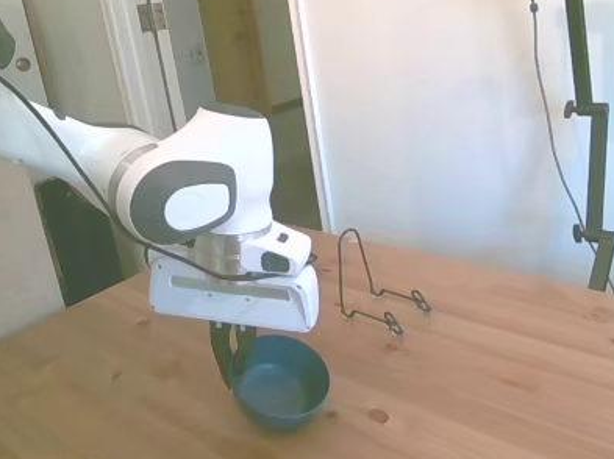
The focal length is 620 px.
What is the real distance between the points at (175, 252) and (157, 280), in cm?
3.9
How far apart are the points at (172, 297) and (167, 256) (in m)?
0.05
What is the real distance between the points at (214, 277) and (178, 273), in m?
0.05
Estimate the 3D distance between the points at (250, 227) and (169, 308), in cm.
15.9
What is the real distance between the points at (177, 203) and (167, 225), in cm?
2.2
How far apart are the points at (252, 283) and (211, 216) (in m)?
0.13
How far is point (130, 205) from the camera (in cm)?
57.4
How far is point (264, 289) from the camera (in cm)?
70.1
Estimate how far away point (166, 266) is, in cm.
71.1
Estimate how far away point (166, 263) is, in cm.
71.0
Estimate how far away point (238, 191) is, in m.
0.64
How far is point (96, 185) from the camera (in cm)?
62.5
